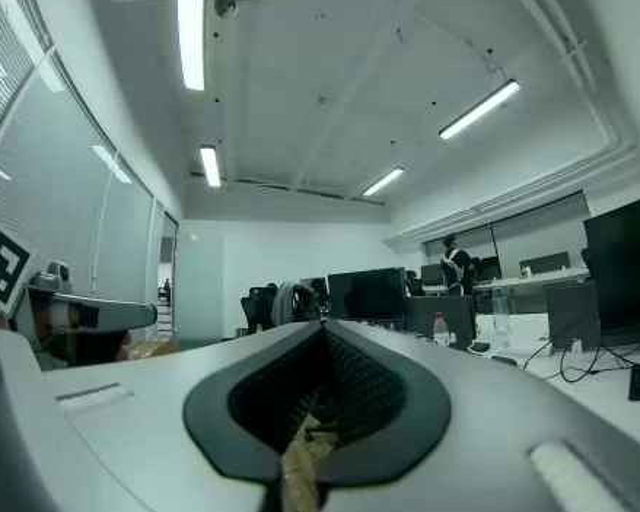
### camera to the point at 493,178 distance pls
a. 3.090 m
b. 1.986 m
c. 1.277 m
a

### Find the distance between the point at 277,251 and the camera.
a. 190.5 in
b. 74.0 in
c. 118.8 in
a

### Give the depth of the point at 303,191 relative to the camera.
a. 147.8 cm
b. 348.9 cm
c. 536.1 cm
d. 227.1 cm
c

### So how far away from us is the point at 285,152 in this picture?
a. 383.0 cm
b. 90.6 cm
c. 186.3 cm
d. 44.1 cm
a

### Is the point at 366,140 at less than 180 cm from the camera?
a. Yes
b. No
b

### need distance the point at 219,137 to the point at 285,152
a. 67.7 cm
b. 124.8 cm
b

